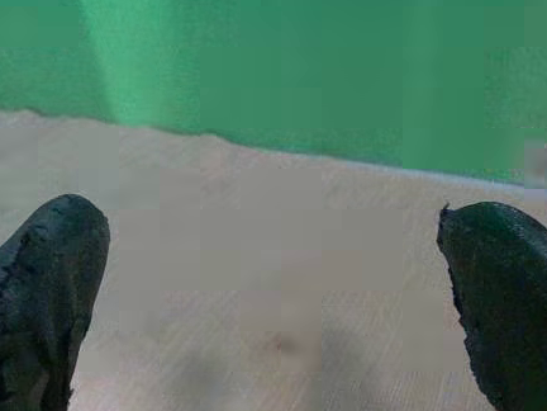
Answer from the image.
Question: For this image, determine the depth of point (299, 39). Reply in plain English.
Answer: Point (299, 39) sits about 302 mm away.

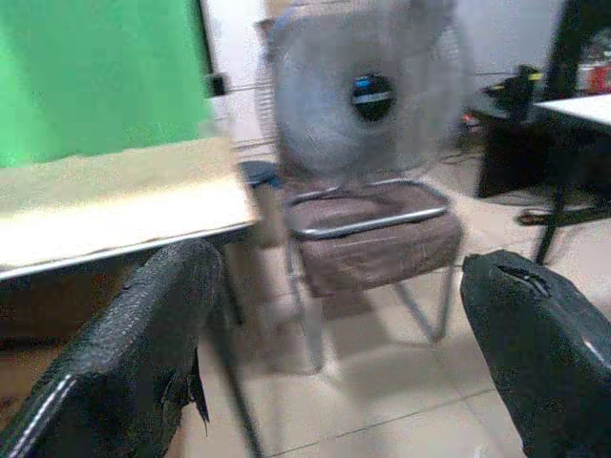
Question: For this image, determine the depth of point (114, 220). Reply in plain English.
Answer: Point (114, 220) sits about 387 mm away.

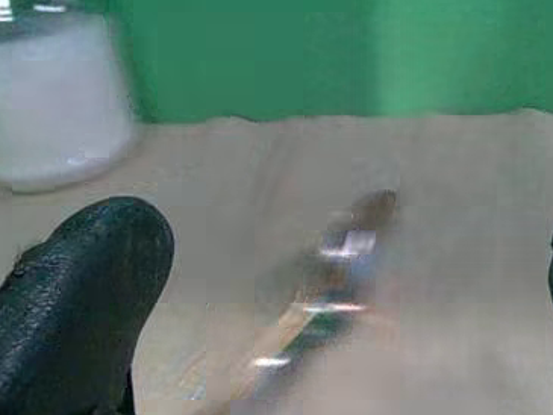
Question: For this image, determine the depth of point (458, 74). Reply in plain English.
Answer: Point (458, 74) sits about 399 mm away.

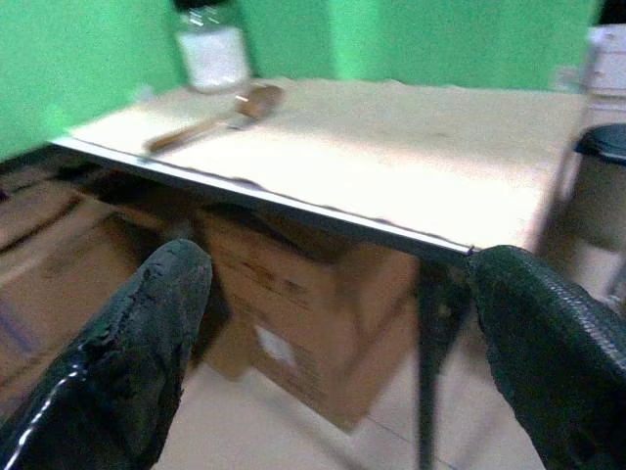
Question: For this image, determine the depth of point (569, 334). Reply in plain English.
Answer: Point (569, 334) sits about 64 mm away.

